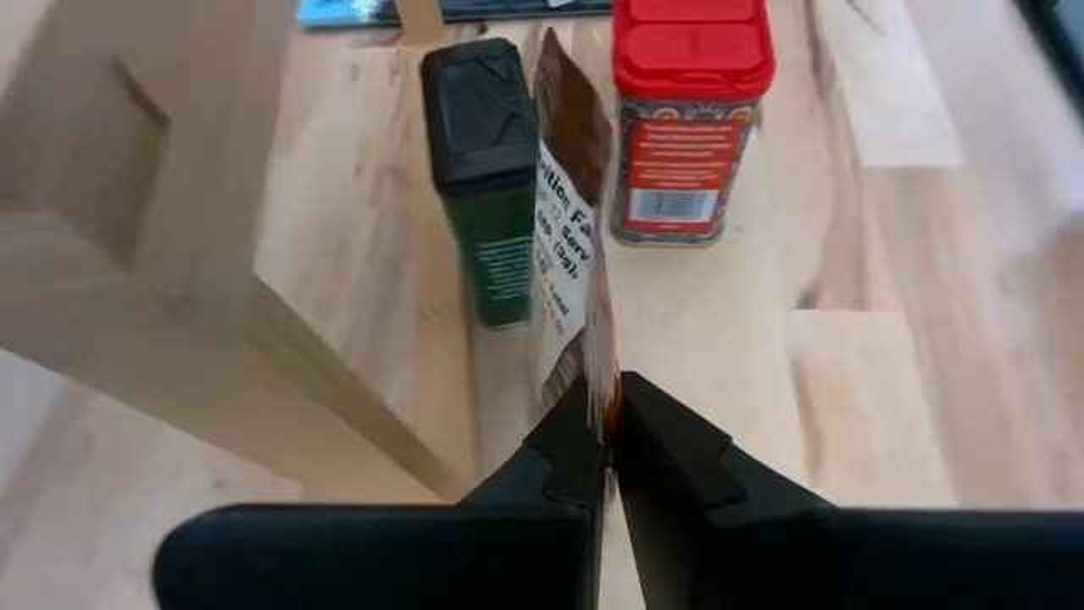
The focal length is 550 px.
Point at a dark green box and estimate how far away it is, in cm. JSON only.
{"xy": [480, 110], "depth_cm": 15.7}
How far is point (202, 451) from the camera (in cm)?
20.3
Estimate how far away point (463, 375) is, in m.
0.213
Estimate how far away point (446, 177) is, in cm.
14.8
